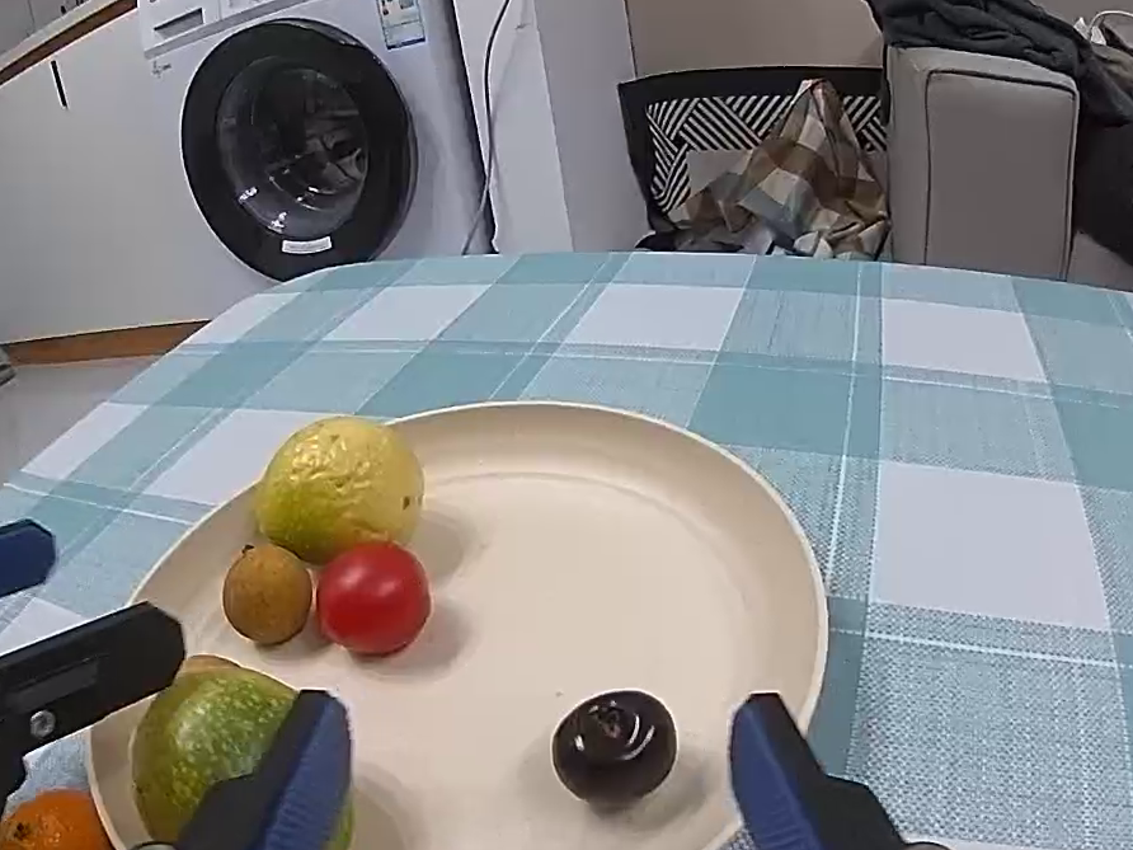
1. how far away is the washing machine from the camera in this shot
1289 mm.
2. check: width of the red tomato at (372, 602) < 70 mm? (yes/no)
Yes
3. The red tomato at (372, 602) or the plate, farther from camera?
The plate, by depth.
